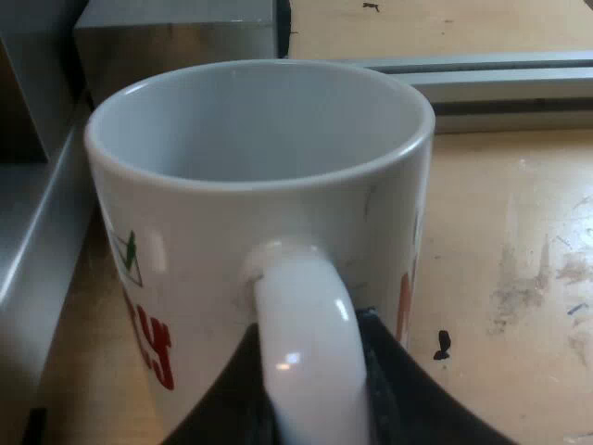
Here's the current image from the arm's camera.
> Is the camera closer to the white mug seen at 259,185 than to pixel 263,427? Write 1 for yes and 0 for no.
0
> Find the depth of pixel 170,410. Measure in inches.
Approximately 5.9in.
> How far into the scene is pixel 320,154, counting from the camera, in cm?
Somewhere near 17.0cm.
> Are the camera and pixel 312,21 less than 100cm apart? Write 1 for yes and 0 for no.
1
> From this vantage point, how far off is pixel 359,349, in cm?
Close to 9.1cm.
